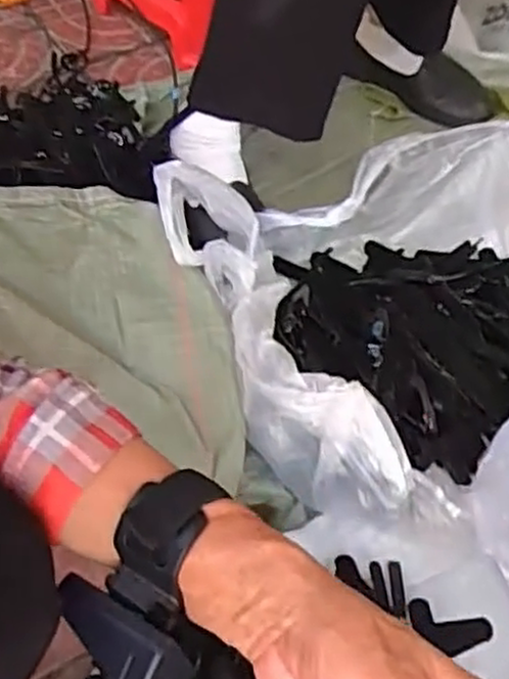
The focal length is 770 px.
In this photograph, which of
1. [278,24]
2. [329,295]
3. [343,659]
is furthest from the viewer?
[278,24]

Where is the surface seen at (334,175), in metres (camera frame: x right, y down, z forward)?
(0.103, -0.213, 1.005)

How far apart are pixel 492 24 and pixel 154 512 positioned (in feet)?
3.324

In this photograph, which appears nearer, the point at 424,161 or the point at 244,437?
the point at 244,437

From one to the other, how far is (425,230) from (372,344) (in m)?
0.209

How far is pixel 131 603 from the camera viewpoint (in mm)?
336

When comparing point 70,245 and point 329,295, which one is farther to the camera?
point 329,295

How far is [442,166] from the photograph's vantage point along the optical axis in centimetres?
82.1

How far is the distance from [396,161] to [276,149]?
21.1 centimetres

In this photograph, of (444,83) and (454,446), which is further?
(444,83)

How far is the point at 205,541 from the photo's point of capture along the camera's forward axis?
0.321 m

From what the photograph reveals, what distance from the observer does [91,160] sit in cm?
84.3

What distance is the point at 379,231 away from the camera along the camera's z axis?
859 millimetres

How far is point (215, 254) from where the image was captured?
2.341 feet

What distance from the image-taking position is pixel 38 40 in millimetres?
1140

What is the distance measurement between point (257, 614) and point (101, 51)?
3.394 ft

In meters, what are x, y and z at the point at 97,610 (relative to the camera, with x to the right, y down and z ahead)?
(-0.070, 0.122, 0.340)

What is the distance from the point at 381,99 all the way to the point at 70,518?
83.3 centimetres

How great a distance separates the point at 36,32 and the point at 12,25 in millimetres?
43

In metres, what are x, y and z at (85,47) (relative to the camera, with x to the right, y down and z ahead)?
(-0.259, -0.447, 1.151)

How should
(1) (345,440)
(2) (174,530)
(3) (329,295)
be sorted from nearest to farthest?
1. (2) (174,530)
2. (1) (345,440)
3. (3) (329,295)

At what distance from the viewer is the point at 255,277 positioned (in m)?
0.696

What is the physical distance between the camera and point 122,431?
36.0 centimetres
